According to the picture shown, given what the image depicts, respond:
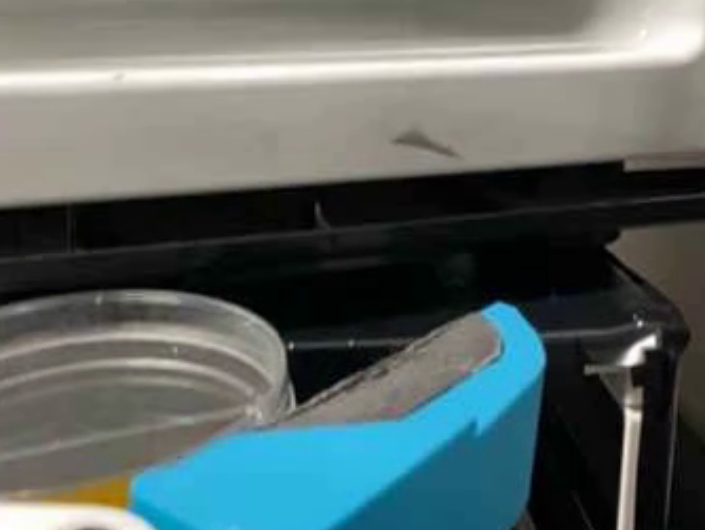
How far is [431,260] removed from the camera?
30.9 centimetres

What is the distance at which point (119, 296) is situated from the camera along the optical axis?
0.772 ft

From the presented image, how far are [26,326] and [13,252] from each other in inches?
1.46

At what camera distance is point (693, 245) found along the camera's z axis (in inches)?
16.51

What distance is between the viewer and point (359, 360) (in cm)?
26.5

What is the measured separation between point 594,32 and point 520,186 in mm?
83

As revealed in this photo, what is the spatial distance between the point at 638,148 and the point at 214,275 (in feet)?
0.446

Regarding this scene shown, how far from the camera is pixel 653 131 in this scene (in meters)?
0.291

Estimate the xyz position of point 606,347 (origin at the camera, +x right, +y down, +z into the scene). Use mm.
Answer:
(71, 23, 266)

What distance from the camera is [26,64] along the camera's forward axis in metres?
0.265

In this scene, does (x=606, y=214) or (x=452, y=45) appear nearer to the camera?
(x=606, y=214)

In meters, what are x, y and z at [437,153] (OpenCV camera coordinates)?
(0.025, -0.033, 0.279)

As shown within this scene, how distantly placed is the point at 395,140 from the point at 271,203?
0.041 m

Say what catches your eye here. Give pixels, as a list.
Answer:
- petri dish (51,400)

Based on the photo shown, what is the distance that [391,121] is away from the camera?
0.894ft

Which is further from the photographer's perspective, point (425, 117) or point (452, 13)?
point (452, 13)

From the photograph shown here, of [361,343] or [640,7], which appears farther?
[640,7]

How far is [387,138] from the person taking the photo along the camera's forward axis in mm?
274
